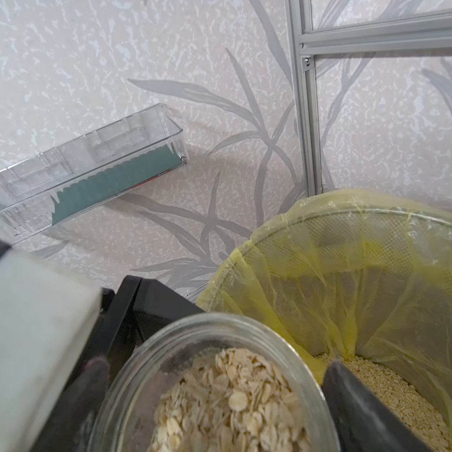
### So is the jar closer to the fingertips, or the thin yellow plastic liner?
the jar

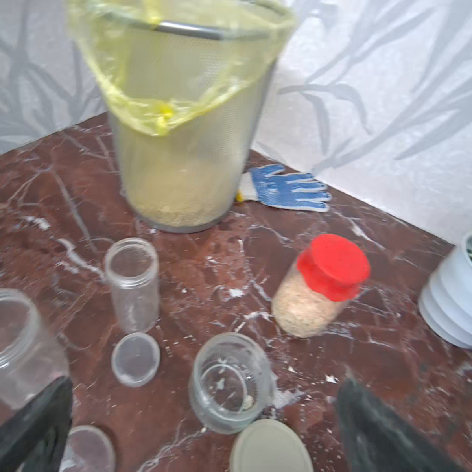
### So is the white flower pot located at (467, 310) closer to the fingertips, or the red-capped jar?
the red-capped jar

